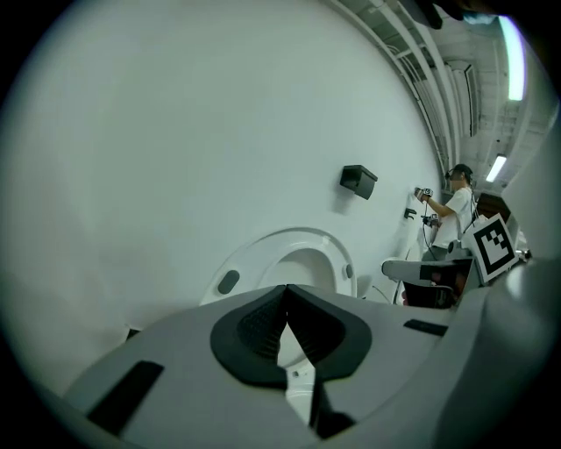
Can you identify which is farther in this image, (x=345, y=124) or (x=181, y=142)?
(x=345, y=124)

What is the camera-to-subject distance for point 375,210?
0.808m

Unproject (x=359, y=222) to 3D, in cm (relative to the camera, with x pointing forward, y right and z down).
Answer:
(75.8, 47.8, -1.1)

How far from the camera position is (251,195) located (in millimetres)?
455

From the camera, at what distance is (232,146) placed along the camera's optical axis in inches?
15.03

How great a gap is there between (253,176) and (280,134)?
0.607 ft

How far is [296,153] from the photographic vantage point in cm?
47.7

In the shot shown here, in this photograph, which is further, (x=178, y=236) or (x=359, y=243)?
(x=359, y=243)

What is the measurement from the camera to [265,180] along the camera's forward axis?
0.460 meters

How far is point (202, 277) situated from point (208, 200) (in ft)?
0.987

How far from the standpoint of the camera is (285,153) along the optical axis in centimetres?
46.1

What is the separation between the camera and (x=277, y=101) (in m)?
0.382

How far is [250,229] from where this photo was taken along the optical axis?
486mm

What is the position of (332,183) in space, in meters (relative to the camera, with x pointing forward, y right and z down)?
(0.592, 0.236, -0.190)

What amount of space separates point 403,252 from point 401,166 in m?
1.187

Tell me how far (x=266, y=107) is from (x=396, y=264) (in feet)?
3.539

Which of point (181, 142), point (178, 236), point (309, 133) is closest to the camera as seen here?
point (181, 142)

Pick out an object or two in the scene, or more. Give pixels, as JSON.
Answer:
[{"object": "upright seat", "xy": [263, 264]}]
